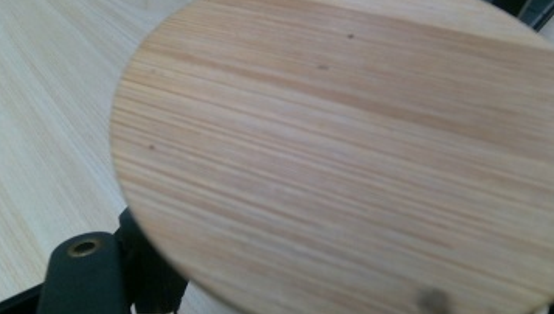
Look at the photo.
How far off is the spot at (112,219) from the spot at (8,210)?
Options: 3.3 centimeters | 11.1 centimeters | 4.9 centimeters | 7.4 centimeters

4.9 centimeters

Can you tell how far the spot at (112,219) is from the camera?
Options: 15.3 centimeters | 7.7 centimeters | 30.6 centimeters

15.3 centimeters

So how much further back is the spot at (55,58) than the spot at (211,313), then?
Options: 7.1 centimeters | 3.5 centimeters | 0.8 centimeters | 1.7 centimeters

7.1 centimeters

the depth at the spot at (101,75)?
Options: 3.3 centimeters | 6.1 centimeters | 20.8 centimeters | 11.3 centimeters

20.8 centimeters

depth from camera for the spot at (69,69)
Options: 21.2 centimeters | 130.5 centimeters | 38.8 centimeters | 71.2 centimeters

21.2 centimeters

